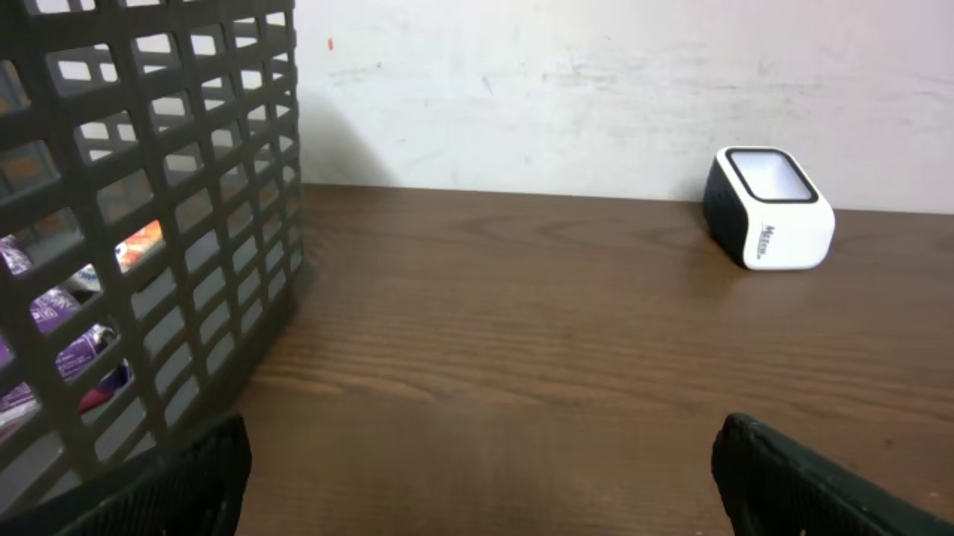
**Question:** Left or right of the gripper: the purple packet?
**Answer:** Left.

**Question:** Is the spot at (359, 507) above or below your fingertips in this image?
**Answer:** Below.

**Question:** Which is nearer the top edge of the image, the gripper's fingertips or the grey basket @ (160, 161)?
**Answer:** The grey basket @ (160, 161).

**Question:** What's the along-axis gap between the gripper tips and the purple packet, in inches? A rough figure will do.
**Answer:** 6 in.

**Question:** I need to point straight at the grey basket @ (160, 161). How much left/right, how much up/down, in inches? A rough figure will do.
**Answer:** 5 in to the left; 1 in up.

